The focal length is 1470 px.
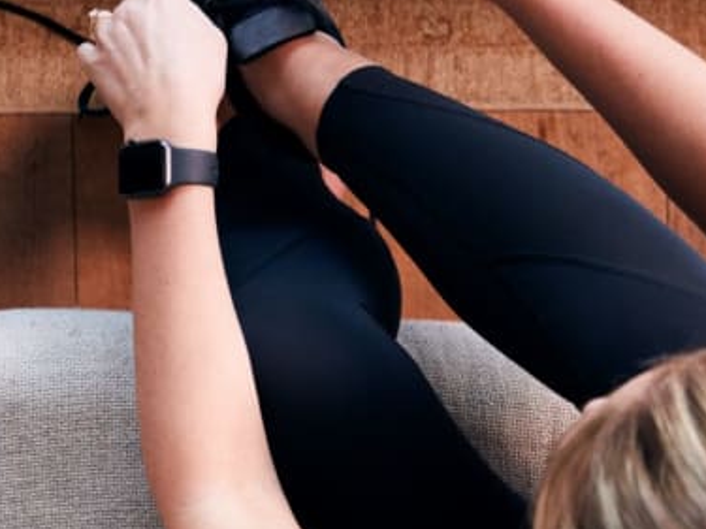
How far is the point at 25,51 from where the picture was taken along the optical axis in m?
1.43

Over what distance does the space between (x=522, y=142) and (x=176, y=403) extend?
1.08ft

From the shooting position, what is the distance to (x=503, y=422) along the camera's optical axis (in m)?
1.15

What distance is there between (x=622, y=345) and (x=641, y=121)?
0.70 ft

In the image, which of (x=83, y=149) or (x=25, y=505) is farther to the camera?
(x=83, y=149)

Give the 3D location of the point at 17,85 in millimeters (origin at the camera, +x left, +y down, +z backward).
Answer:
(330, -178, -1432)

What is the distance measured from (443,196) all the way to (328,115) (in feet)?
0.43

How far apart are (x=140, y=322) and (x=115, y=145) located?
524 mm

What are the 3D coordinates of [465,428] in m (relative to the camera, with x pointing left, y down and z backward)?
(-0.09, 0.13, -1.15)

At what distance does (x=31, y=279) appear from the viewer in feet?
4.74

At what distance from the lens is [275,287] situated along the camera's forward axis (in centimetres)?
109

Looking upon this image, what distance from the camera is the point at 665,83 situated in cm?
110

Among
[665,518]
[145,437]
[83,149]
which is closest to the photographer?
[665,518]

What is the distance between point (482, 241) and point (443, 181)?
55mm

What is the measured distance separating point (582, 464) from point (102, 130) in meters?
0.85

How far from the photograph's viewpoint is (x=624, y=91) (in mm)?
1117

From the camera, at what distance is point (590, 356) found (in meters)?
0.98

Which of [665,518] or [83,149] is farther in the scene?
[83,149]

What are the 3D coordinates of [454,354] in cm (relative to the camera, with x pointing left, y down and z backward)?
(-8, 7, -118)

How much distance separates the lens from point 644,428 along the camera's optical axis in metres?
0.70

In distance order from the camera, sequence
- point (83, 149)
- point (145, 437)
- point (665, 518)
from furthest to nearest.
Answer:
point (83, 149)
point (145, 437)
point (665, 518)

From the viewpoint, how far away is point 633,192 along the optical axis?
1.58 m

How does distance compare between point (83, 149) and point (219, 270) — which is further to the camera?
point (83, 149)
